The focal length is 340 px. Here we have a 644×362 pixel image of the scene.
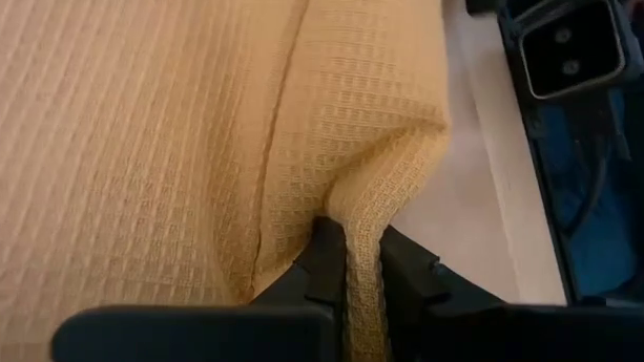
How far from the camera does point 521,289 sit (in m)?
0.18

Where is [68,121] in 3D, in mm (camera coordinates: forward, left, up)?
(95, 71, 17)

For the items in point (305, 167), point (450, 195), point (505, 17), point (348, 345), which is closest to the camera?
point (348, 345)

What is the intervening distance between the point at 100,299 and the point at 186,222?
29 millimetres

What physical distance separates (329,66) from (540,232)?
0.17 meters

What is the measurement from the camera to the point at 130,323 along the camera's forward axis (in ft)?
0.12

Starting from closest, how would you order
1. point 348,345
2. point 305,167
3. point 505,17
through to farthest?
point 348,345 < point 305,167 < point 505,17

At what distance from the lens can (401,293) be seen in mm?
71

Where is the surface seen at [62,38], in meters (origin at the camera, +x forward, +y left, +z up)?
(0.100, 0.076, 0.042)

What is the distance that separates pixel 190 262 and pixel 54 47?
7.4 centimetres

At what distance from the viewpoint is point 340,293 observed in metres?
0.07

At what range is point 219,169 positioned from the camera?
11.0 centimetres

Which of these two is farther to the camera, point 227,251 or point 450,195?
point 450,195

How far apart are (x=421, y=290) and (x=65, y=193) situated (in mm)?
93

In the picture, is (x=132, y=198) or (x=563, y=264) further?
(x=563, y=264)

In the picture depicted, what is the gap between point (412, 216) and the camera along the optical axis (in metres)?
0.16

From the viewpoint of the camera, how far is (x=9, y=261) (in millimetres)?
85

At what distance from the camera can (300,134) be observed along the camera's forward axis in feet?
0.33

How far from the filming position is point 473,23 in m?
0.21

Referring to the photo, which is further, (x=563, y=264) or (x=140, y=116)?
(x=563, y=264)

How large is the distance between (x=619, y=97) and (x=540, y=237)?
0.09 m

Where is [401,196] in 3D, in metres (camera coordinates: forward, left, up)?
(0.092, -0.022, -0.004)
